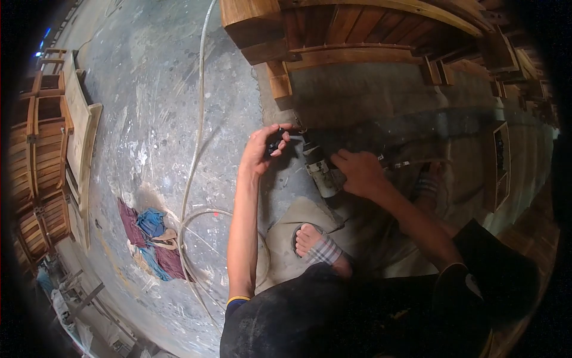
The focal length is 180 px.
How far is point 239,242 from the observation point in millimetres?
359

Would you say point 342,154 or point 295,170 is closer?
point 342,154

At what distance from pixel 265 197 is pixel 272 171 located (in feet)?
0.237

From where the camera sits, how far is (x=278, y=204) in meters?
0.500

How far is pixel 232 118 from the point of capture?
0.450 meters

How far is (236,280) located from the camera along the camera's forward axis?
1.077 ft

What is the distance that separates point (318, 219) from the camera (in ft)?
1.561

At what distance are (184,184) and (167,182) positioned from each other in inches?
3.02

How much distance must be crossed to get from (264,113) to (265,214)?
275 mm

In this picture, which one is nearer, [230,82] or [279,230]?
[230,82]

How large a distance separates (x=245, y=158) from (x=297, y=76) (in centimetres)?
24.3

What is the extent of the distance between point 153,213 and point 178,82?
0.455 m

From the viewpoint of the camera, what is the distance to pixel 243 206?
37.6 cm

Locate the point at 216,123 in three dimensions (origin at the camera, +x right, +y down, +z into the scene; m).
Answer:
(-0.193, -0.154, 0.454)

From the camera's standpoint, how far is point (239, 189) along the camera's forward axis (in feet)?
1.247

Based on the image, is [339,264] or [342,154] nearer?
[342,154]

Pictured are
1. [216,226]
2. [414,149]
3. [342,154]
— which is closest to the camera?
[342,154]

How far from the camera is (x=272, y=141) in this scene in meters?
0.398

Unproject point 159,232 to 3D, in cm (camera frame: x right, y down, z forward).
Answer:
(-46.5, 19.1, 52.6)

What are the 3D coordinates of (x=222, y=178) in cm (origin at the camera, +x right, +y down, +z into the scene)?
(-18.2, -0.6, 48.9)

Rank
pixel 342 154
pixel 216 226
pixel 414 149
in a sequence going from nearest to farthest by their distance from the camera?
pixel 342 154, pixel 414 149, pixel 216 226

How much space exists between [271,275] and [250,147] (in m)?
0.420

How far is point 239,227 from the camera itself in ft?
1.202
